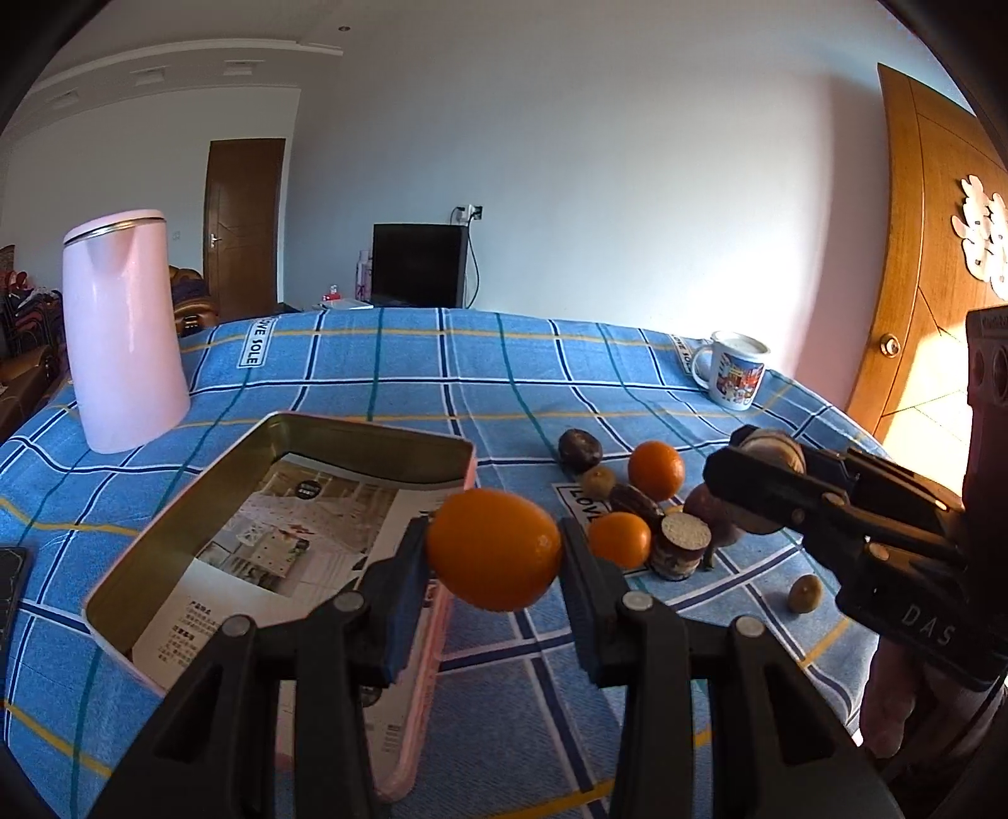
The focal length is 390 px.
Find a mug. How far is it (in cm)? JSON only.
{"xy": [733, 379], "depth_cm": 47.2}
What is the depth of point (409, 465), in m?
0.25
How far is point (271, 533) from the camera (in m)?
0.20
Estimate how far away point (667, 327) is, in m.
1.23
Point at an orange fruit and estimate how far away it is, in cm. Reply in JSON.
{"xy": [495, 550], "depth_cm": 9.8}
